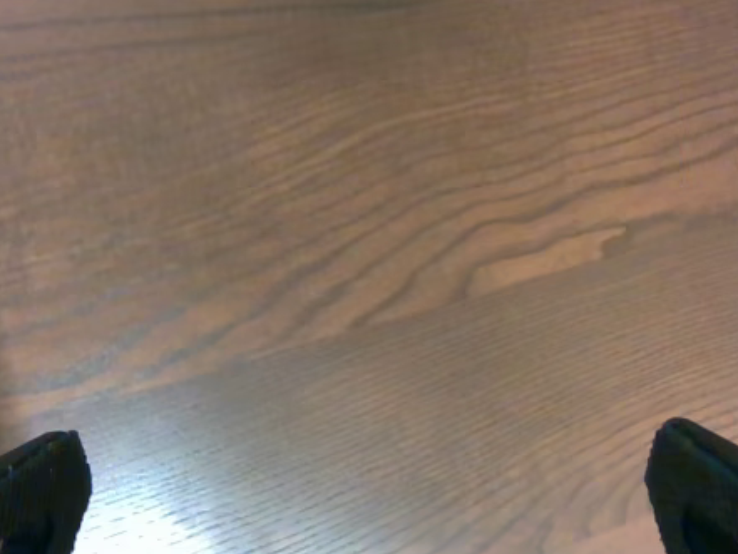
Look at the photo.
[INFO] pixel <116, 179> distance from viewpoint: 310 millimeters.
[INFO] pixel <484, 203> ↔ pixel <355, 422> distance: 163 millimeters.
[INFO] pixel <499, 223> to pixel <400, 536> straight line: 210 millimeters.
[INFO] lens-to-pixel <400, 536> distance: 342 millimeters.
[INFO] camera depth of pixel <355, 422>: 338 millimeters.
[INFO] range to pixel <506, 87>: 364 millimeters.
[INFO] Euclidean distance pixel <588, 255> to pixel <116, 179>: 306 millimeters.
